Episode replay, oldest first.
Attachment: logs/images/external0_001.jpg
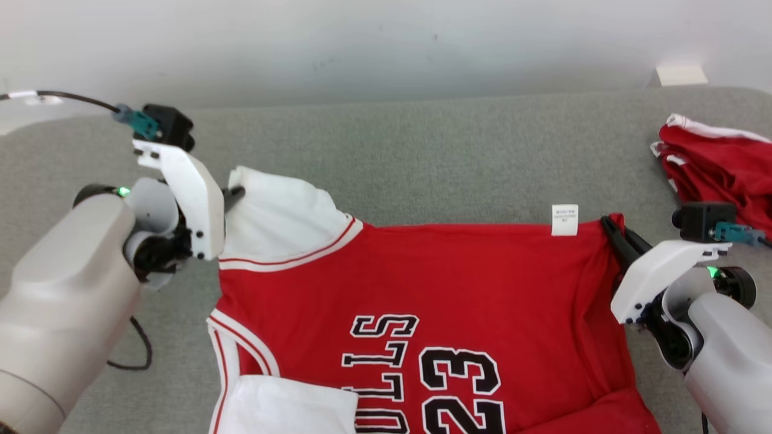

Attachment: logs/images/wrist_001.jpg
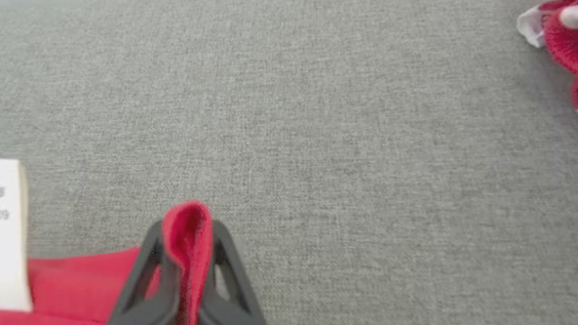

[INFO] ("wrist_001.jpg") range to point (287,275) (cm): 15.6
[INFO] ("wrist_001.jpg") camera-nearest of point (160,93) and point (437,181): point (437,181)
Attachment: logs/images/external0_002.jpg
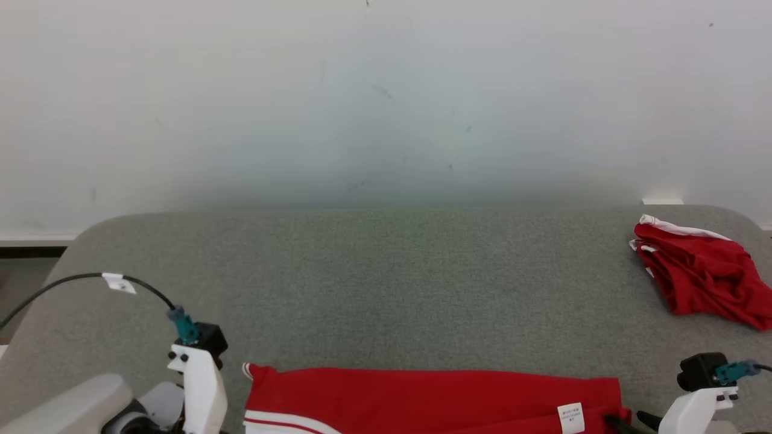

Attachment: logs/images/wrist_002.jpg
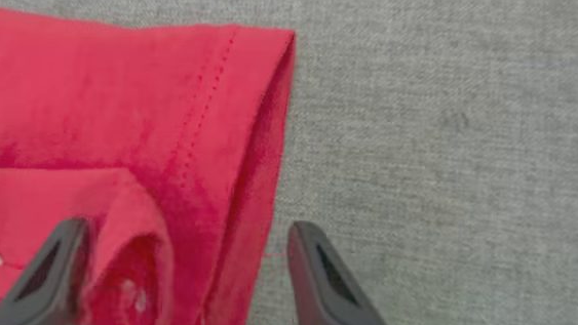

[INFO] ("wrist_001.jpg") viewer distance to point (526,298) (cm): 15.3
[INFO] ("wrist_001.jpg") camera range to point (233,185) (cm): 17.7
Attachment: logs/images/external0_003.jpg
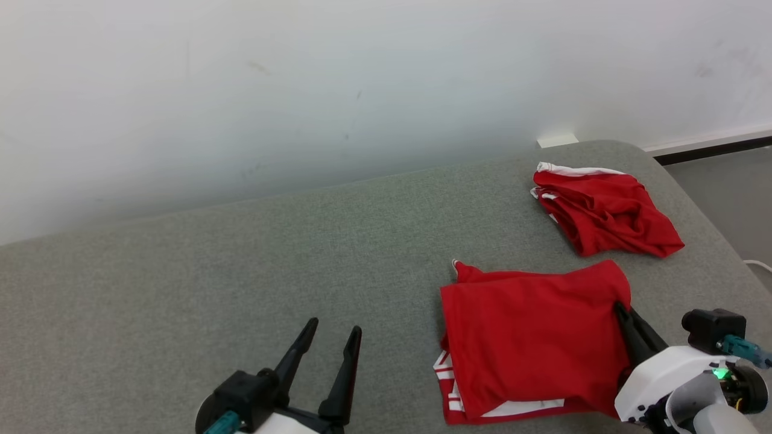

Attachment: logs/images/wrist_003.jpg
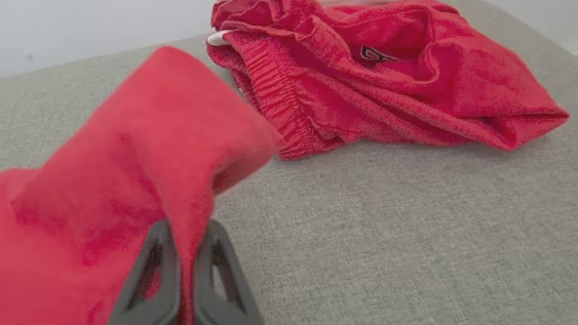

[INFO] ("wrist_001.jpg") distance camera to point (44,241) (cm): 16.4
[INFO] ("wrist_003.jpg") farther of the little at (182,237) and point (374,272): point (374,272)
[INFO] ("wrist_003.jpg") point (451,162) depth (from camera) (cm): 27.6
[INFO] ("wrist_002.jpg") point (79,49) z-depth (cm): 12.8
